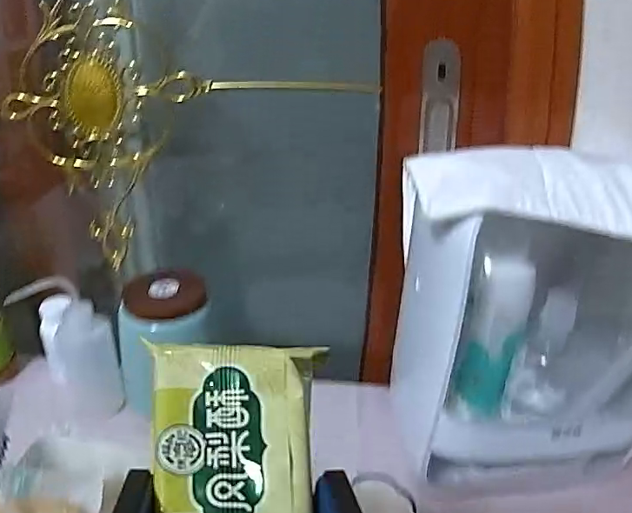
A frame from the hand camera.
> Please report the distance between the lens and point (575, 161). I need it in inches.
14.4 inches or so.
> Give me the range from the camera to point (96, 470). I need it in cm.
It's 36.4 centimetres away.
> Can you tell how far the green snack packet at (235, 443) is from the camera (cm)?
Around 10.8 centimetres.
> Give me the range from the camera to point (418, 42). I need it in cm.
It's 45.8 centimetres away.
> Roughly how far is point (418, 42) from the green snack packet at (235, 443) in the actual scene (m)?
Roughly 0.439 metres.
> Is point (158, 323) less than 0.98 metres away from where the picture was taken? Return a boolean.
true
